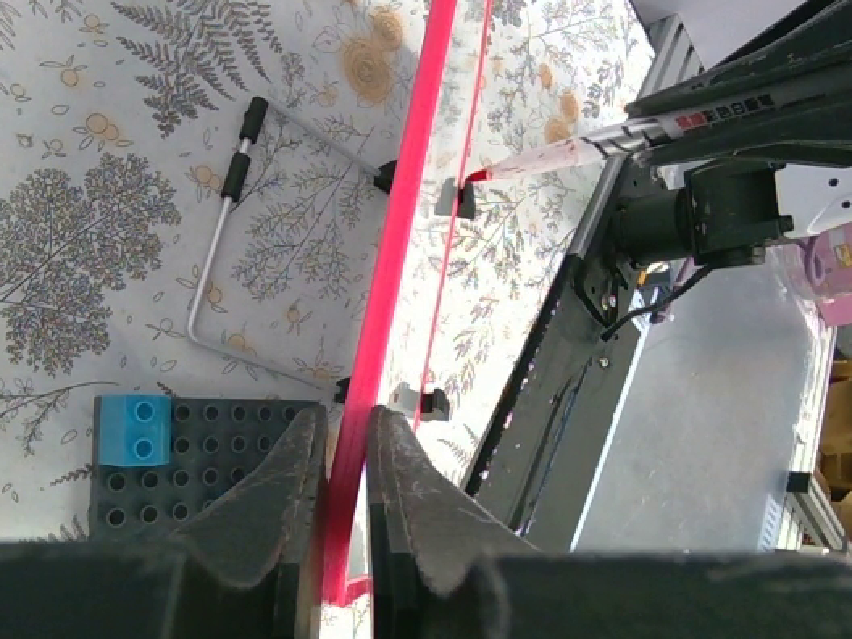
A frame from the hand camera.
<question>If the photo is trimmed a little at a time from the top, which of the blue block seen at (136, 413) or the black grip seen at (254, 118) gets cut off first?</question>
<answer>the black grip</answer>
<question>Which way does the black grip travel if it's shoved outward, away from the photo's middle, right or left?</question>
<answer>left</answer>
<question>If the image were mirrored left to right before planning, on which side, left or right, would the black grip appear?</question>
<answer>right</answer>
